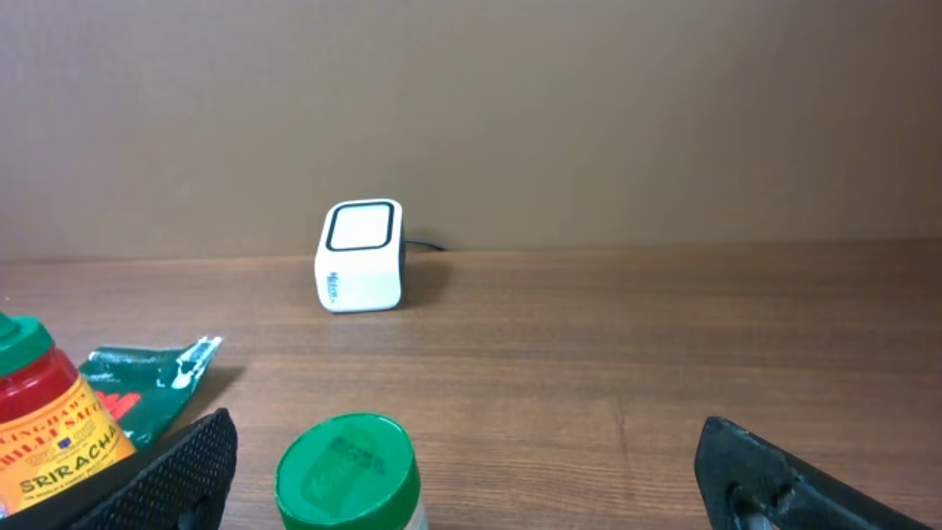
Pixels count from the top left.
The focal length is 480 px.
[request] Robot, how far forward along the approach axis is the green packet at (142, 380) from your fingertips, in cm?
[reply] ~24.8 centimeters
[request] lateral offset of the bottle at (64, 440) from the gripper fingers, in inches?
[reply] 7.6 inches to the left
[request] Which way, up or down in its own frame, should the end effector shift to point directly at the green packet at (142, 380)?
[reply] down
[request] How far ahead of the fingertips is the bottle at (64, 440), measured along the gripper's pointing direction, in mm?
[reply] ~97 millimeters
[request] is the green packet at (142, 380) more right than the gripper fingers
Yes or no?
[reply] no
